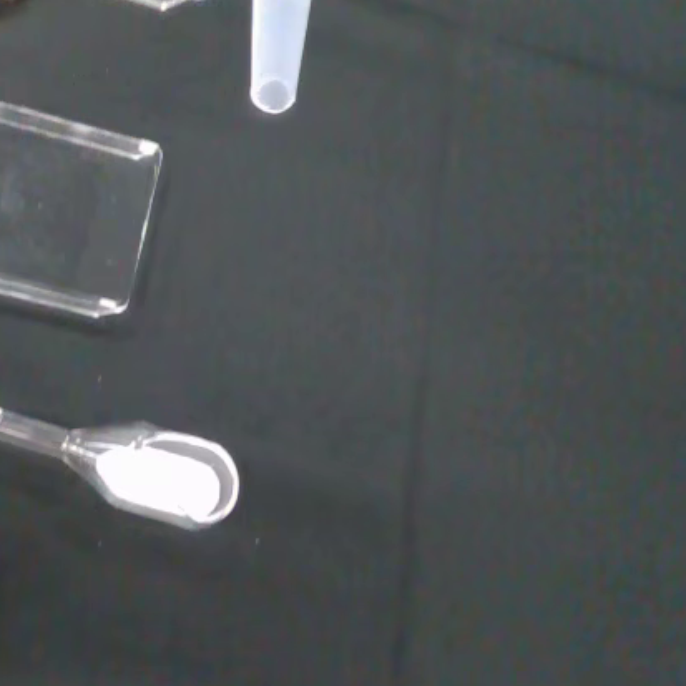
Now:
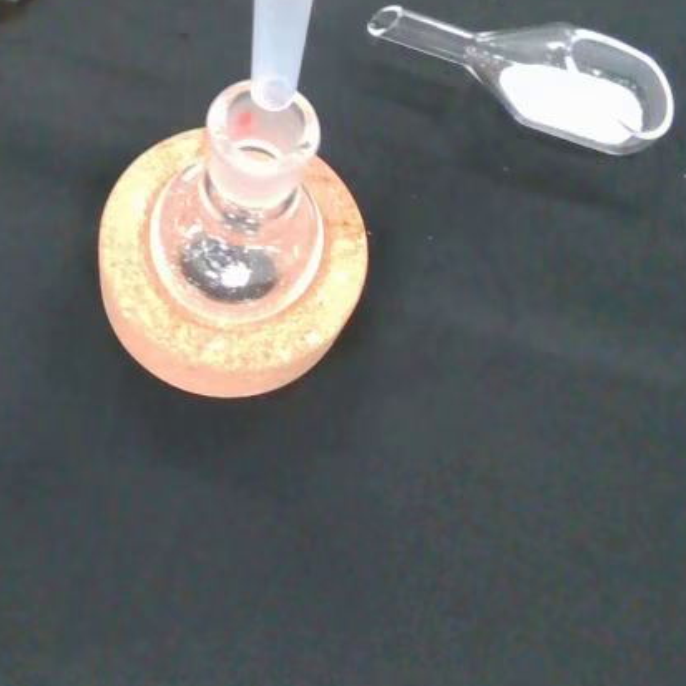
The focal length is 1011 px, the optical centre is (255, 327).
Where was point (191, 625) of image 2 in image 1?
out of view
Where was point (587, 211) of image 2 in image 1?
[169, 577]
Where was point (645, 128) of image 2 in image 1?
[217, 507]
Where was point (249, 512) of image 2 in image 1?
out of view
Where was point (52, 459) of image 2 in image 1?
out of view
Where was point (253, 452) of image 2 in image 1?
out of view
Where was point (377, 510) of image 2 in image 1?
out of view
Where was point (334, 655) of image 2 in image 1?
out of view
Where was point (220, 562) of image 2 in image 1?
out of view
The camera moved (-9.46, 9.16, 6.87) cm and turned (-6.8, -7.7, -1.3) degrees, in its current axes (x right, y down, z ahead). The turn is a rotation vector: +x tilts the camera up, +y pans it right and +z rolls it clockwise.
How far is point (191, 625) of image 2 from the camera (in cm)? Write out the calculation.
Match in image 1: out of view, so can't triangulate
Depth ~ 28.8 cm
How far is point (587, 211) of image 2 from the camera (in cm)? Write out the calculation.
Match in image 1: (169, 577)
Lens distortion: small
Without the rotation = (169, 577) rotated by (6.8, 7.7, 1.3) degrees = (301, 452)
Disparity in x = 301 - 587 = -286 px
Pixels from centre = 301 - 255 = 46 px
Depth = (focal length * move right - pixels from centre * move ahead) / disparity = (1011 * (-9.46) - 46 * 6.87) / (-286) = (-9564.06 - 316.02) / (-286) = -9880.08 / (-286) = 34.5 cm
